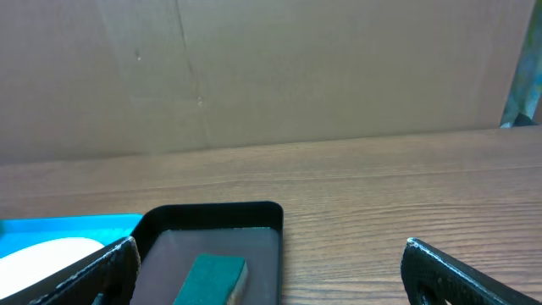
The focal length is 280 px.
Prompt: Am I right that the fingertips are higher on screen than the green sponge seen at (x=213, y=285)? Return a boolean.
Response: true

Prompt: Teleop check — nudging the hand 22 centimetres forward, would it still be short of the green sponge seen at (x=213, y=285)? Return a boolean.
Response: false

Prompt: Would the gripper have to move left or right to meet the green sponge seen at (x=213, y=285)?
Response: left

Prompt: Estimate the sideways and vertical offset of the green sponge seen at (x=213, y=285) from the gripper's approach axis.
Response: 5.4 centimetres to the left and 15.9 centimetres down

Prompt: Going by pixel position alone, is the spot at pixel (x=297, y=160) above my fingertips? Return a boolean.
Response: true

